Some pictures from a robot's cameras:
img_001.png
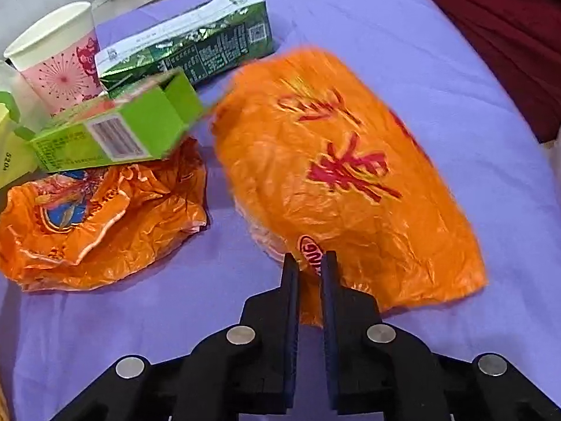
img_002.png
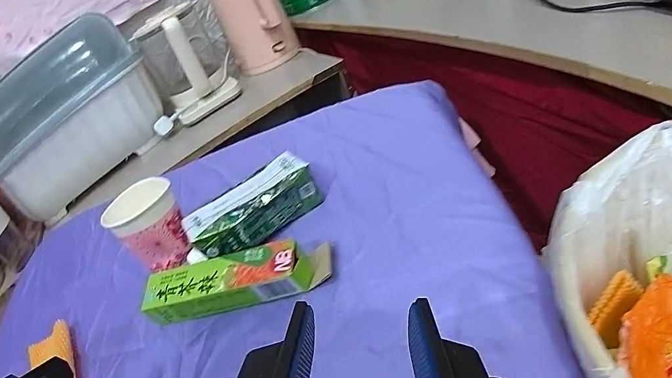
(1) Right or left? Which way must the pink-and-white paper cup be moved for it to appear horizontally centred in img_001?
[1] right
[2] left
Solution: 1
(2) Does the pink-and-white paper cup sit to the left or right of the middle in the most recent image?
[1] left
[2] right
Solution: 1
